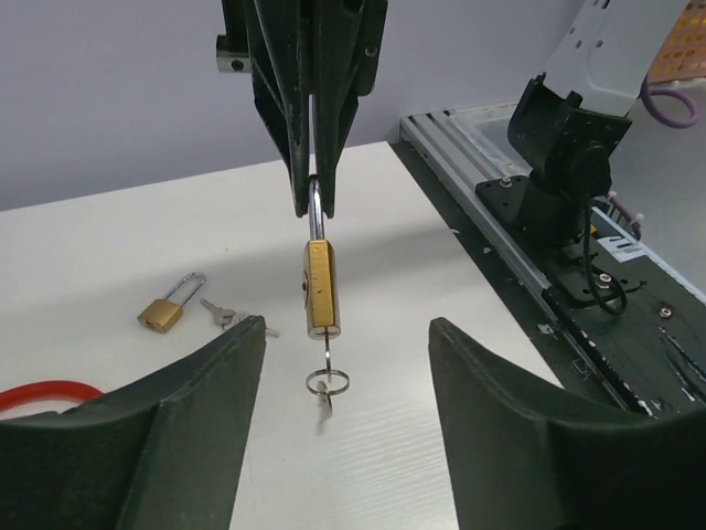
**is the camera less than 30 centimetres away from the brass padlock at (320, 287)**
yes

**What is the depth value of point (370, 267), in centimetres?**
43.3

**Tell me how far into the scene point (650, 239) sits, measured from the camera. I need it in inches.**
17.5

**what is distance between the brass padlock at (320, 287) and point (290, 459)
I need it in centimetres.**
19.6

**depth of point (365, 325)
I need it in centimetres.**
38.0

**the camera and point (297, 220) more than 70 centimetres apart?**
no

